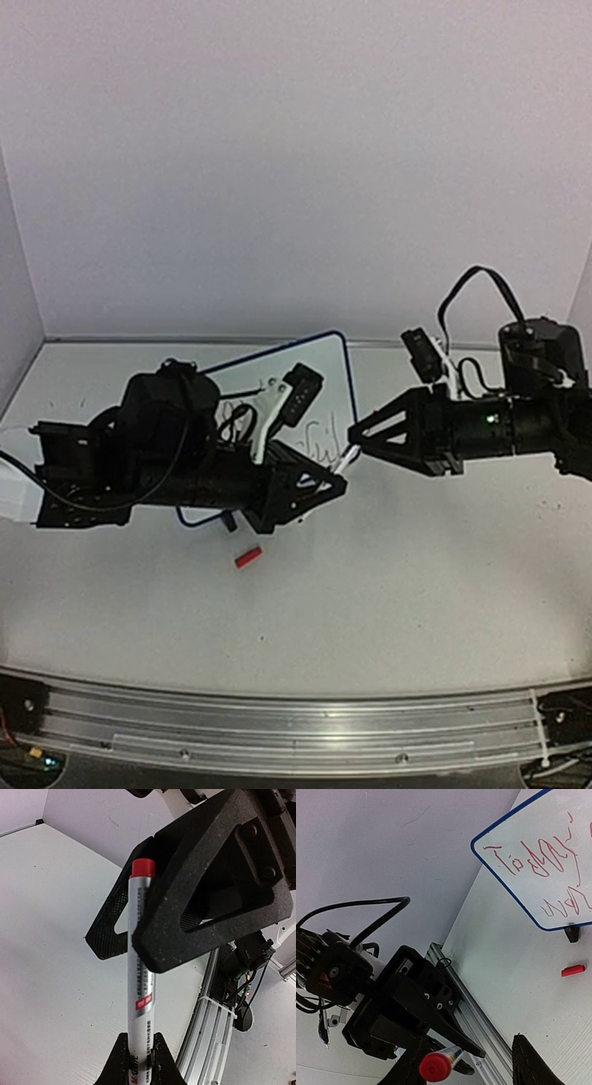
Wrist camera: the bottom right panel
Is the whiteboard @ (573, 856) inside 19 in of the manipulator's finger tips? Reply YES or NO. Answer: YES
